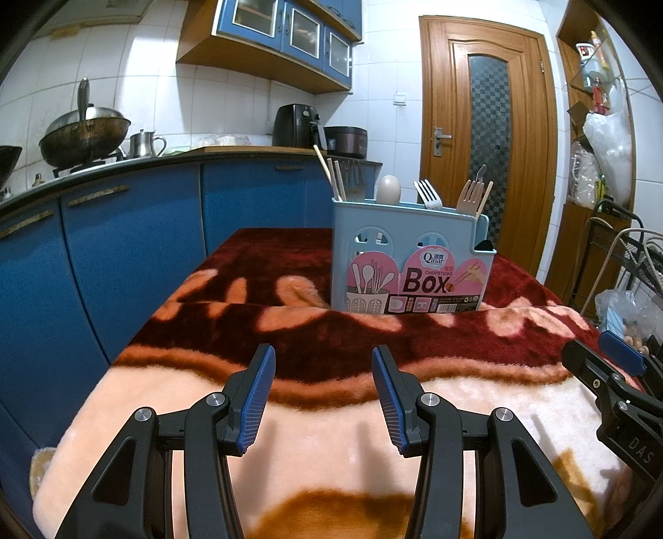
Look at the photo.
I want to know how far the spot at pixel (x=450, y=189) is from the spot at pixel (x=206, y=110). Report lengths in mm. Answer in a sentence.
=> distance from the spot at pixel (x=450, y=189) to the spot at pixel (x=206, y=110) is roughly 1395 mm
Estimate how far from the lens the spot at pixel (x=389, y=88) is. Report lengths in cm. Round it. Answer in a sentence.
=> The spot at pixel (x=389, y=88) sits 124 cm from the camera.
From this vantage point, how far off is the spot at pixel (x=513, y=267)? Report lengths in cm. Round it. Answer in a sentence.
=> From where the picture was taken, the spot at pixel (x=513, y=267) is about 37 cm away.
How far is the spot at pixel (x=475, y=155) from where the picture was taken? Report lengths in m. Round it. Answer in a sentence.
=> The spot at pixel (x=475, y=155) lies at roughly 1.16 m from the camera.
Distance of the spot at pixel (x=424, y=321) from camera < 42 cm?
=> Yep.
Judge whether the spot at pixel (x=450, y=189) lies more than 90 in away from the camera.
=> Nope.
